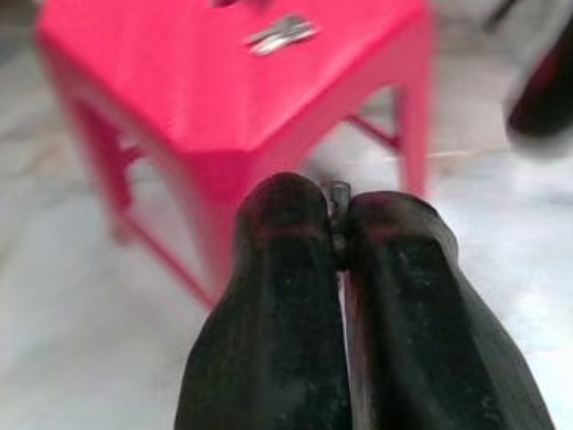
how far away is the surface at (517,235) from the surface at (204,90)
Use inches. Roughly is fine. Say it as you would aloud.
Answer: Twenty-two inches.
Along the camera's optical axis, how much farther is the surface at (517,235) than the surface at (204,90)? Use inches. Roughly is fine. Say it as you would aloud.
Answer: Sixteen inches.
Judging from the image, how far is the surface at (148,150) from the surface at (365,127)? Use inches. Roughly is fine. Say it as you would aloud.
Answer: Fifteen inches.
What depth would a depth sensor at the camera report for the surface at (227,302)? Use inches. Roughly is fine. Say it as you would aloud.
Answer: Three inches.
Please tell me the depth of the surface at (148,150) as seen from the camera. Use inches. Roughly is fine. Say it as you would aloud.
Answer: Nineteen inches.
